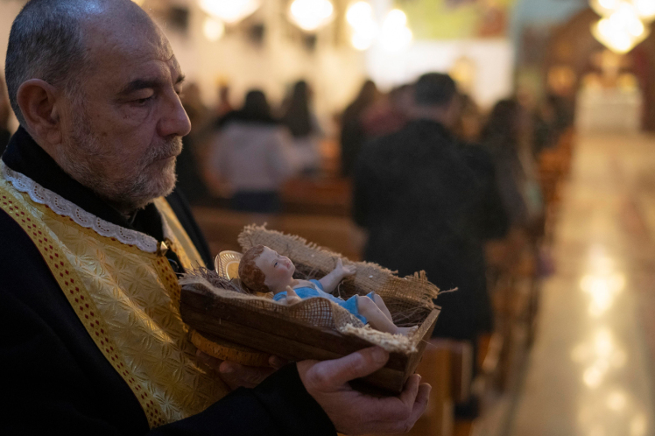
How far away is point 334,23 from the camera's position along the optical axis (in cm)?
1805

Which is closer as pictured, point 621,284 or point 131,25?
point 131,25

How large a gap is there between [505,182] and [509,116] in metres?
1.71

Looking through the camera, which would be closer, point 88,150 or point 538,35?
point 88,150

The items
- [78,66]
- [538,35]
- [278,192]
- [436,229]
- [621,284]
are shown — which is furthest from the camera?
[538,35]

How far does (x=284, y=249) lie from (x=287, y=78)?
1385cm

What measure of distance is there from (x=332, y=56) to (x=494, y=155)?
1595cm

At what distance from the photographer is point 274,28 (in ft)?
45.2

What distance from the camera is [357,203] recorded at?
9.48 ft

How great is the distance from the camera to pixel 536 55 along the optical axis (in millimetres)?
21997

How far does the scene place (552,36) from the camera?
71.9ft

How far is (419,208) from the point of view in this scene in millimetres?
2600

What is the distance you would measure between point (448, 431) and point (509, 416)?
156 centimetres

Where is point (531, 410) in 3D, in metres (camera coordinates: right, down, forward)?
(1.33, 1.25, 4.07)

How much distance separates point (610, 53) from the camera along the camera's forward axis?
23155 millimetres

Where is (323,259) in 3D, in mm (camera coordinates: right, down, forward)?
(-8, 87, 1304)

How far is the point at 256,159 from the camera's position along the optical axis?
4978 millimetres

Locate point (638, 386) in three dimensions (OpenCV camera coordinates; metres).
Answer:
(2.15, 1.17, 4.33)

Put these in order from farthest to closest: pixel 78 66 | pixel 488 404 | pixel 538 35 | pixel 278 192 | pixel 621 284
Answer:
pixel 538 35 → pixel 621 284 → pixel 278 192 → pixel 488 404 → pixel 78 66

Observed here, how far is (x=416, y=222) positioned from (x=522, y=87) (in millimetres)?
21055

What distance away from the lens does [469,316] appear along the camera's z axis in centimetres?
276

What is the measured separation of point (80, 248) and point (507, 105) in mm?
4122

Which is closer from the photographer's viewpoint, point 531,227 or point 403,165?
point 403,165
